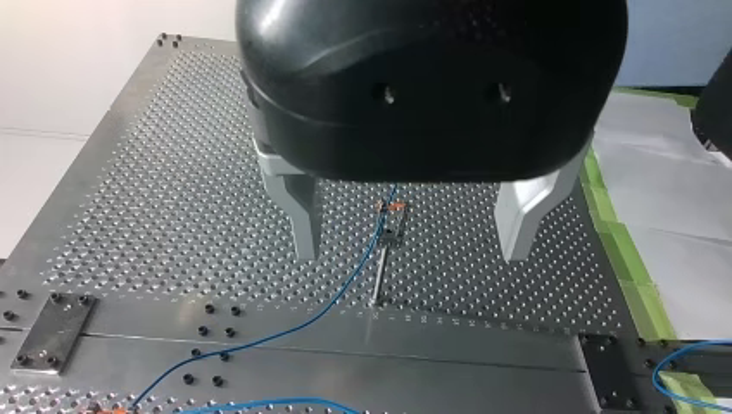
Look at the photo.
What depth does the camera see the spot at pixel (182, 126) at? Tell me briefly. From the lens, the spot at pixel (182, 126) is about 0.866 m away.
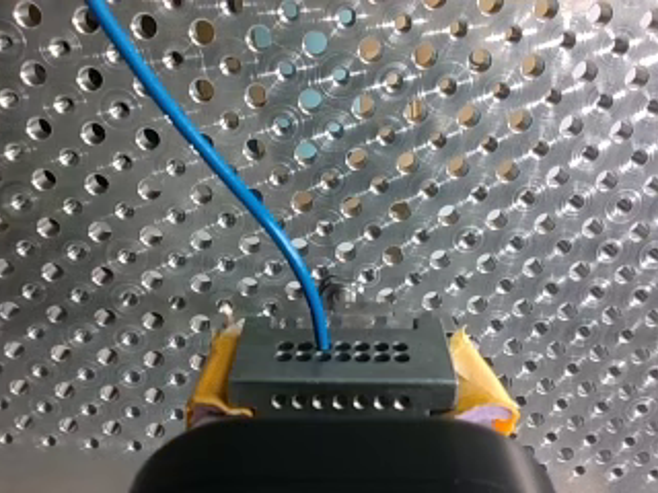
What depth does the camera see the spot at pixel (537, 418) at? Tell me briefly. From the lens, the spot at pixel (537, 418) is about 0.300 m away.
